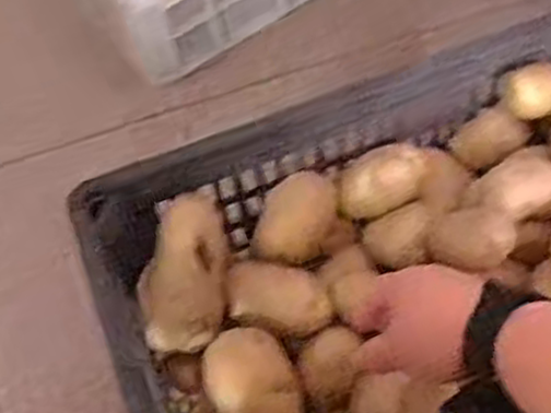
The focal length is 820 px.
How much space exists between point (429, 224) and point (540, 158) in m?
0.103

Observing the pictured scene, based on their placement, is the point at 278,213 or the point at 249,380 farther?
the point at 278,213

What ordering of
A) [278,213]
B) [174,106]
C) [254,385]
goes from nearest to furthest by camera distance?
1. [254,385]
2. [278,213]
3. [174,106]

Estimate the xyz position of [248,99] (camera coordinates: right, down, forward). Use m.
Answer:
(-0.037, -0.148, 1.143)

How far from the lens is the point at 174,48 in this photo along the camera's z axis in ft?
3.364

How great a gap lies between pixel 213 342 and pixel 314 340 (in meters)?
0.077

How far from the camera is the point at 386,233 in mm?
683

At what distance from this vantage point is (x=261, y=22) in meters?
1.087

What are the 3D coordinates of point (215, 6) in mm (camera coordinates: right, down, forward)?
(-74, -249, 1021)

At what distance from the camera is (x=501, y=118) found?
28.50 inches

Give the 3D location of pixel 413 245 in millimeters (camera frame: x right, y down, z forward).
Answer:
(112, 31, 660)

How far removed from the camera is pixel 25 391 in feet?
2.777

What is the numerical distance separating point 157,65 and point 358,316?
1.713ft

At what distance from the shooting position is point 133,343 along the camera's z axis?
0.602m

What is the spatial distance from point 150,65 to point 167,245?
458 millimetres

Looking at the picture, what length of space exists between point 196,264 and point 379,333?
0.151 m

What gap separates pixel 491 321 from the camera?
0.418 meters

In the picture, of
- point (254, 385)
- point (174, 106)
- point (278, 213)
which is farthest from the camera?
point (174, 106)

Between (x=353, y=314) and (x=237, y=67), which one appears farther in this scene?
(x=237, y=67)

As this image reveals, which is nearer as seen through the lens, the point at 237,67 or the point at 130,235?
the point at 130,235

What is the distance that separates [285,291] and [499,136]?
24.4 centimetres

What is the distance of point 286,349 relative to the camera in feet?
2.072

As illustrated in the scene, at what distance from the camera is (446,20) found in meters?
1.217
